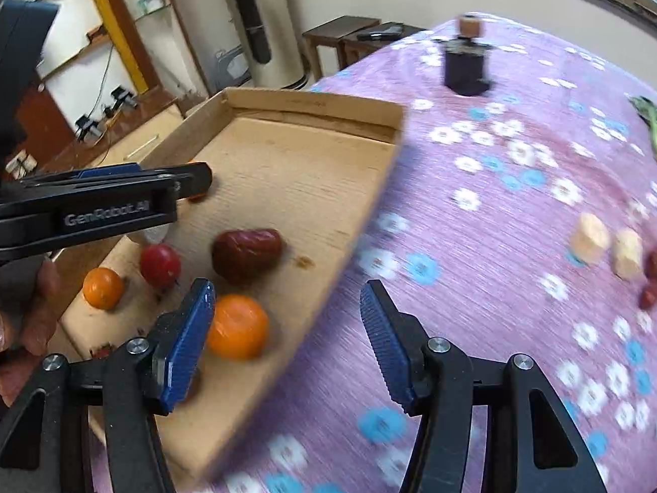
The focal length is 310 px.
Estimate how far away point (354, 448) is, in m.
0.123
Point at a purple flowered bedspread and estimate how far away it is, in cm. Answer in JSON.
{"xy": [493, 179], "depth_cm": 21.6}
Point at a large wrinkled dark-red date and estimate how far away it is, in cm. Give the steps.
Location: (242, 254)
Edge pixels: (212, 258), (280, 255)
Size in the image = √((280 − 212)² + (258 − 255)²) = 68 px
Physical size ≈ 4.3 cm
Distance = focal length × physical size ÷ size in the image = 310 × 4.3 ÷ 68 = 19.6 cm
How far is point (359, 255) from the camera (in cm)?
20.6
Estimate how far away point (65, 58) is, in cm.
135.3
